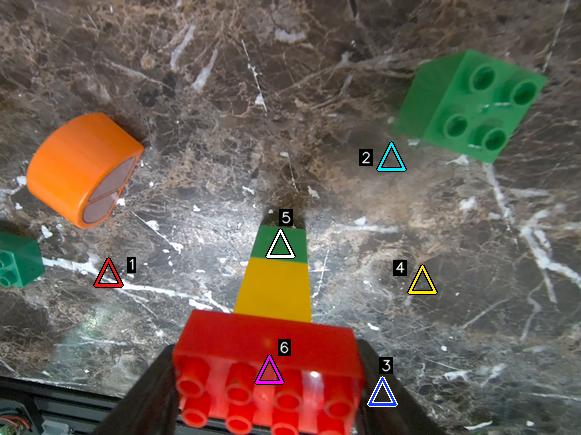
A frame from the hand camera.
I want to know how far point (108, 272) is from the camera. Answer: 0.186 meters
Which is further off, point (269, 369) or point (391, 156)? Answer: point (391, 156)
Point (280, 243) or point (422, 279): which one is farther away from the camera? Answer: point (422, 279)
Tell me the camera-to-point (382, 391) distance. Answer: 0.073 meters
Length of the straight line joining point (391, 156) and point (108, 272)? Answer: 0.224 meters
